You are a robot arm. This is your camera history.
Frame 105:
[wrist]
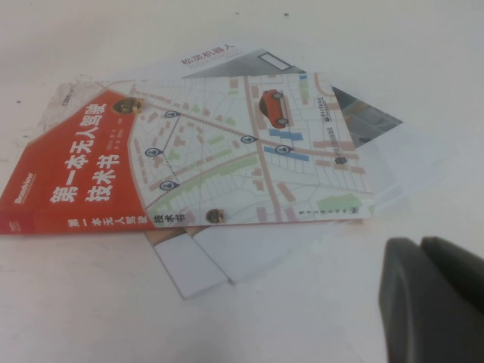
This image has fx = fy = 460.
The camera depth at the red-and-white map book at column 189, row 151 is 342 mm.
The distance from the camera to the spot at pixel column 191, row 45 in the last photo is 540 mm.
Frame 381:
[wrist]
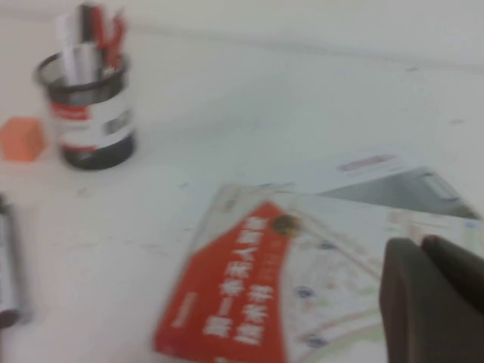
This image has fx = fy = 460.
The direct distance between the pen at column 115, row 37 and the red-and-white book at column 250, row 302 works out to 311 mm.
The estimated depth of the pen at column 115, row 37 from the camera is 480 mm.
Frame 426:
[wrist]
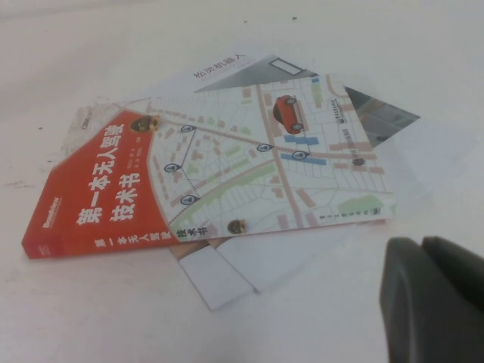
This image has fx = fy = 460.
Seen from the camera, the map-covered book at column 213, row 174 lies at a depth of 337 mm.
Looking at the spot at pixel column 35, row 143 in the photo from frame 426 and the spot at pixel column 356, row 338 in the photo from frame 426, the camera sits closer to the spot at pixel column 356, row 338 in the photo from frame 426.
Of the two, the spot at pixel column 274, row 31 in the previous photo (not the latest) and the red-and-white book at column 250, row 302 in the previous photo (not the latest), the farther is the spot at pixel column 274, row 31 in the previous photo (not the latest).
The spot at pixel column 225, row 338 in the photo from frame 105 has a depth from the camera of 245 mm.
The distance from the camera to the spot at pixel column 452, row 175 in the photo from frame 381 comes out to 488 mm.
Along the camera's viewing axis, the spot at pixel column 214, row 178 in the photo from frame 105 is 318 mm out.
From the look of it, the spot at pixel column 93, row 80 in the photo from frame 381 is 470 mm from the camera.
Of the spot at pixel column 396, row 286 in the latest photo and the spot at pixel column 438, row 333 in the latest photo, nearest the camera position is the spot at pixel column 438, row 333 in the latest photo.
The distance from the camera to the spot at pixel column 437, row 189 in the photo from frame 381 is 470 mm.
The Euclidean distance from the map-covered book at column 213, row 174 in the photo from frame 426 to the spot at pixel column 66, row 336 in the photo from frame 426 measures 144 mm.
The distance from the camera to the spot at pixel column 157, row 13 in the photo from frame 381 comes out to 829 mm.
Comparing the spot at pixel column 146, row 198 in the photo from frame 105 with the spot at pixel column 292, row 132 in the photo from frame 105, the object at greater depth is the spot at pixel column 292, row 132 in the photo from frame 105.
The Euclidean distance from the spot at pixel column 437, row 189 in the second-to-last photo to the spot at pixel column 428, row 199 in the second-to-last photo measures 21 mm.
